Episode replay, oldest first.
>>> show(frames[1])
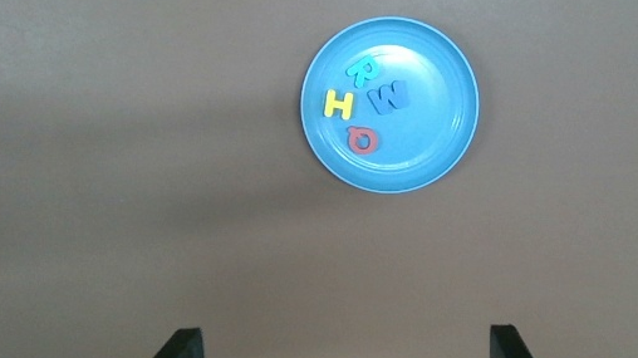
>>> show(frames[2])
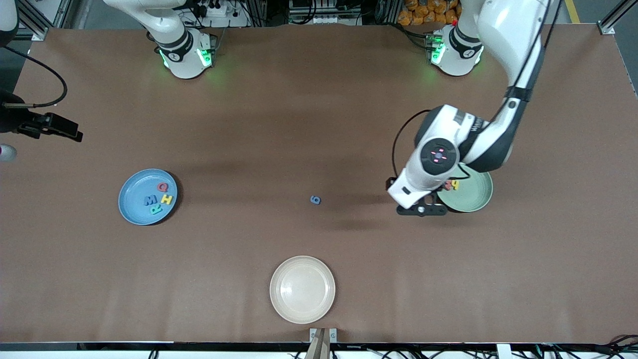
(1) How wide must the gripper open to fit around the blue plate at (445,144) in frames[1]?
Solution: Approximately 198 mm
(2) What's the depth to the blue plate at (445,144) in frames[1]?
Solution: Approximately 559 mm
